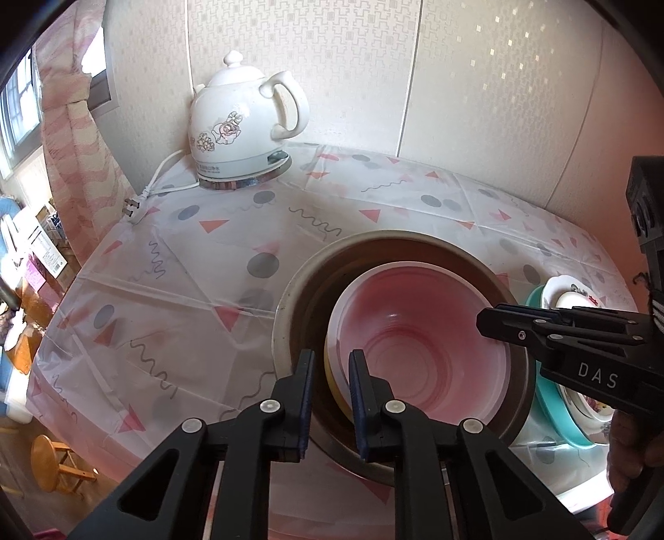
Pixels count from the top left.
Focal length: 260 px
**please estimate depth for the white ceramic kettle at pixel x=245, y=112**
It's about 24.4 cm away.

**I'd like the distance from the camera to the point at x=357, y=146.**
About 41.5 cm.

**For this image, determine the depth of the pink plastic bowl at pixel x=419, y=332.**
About 17.4 cm from the camera.

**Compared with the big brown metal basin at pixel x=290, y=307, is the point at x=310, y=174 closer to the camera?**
No

